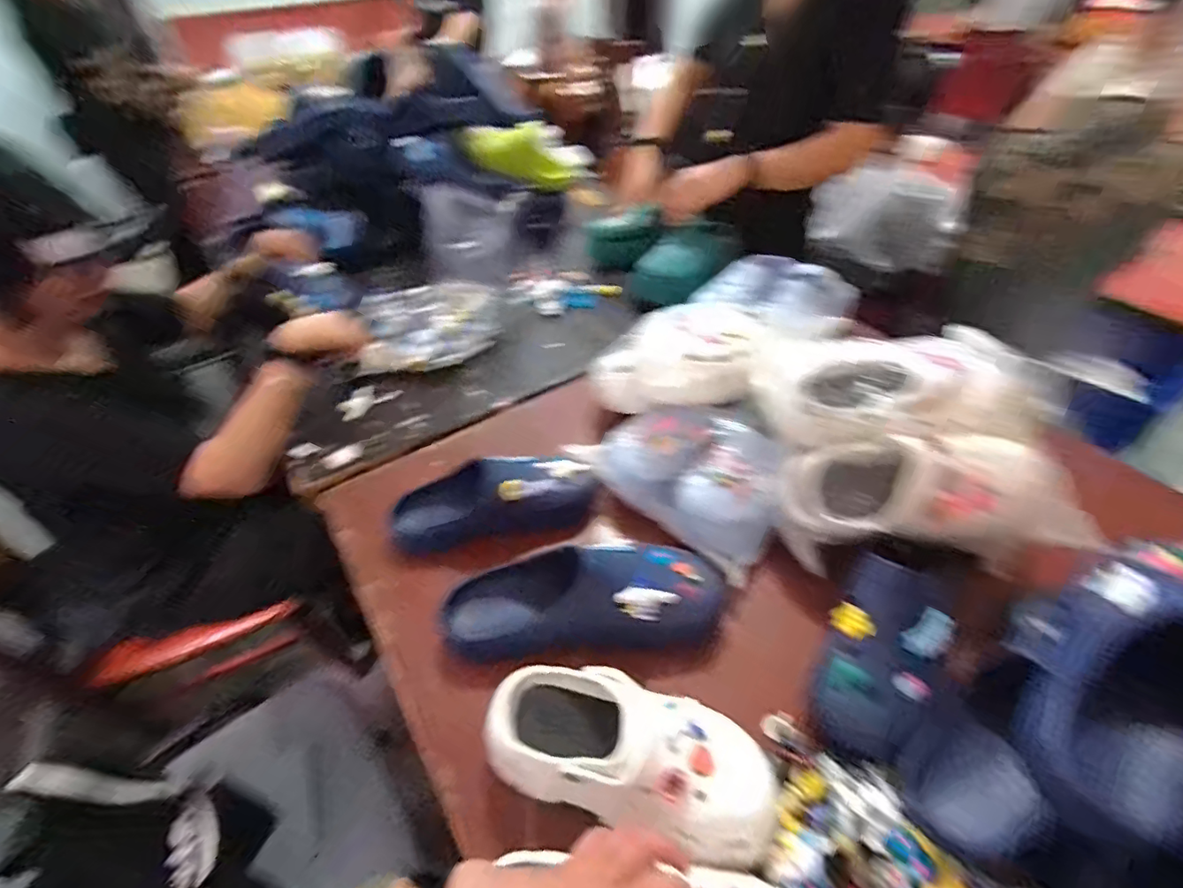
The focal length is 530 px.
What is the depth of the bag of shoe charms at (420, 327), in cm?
100.7
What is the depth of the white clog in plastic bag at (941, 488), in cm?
59.8
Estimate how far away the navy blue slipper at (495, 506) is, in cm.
68.5
